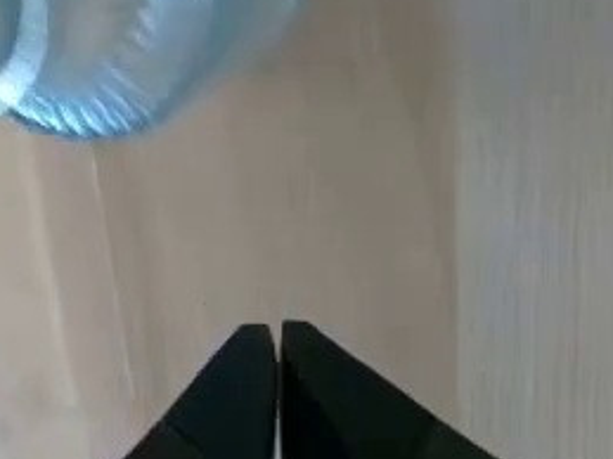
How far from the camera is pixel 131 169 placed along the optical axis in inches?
9.21

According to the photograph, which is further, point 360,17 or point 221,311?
point 221,311

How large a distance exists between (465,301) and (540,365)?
0.097 feet

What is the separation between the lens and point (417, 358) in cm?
24.2

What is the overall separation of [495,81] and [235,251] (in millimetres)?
90

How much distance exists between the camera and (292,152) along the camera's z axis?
8.84 inches

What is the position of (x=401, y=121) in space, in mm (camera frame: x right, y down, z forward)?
(25, -30, 216)

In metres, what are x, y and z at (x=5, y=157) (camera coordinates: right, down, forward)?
(-0.118, -0.028, 0.289)

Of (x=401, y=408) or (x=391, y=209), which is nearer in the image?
(x=401, y=408)

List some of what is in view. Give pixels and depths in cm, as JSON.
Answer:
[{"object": "board", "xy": [585, 150], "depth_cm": 21.2}]

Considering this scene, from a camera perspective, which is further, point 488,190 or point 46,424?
point 46,424

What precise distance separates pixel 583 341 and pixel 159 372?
0.436 ft

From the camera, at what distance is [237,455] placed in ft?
0.22

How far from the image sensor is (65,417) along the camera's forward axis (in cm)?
33.1

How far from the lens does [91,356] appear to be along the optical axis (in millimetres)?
317

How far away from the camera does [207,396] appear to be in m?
0.08

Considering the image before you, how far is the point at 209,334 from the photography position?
0.824 ft

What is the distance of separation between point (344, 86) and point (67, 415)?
20.4 cm
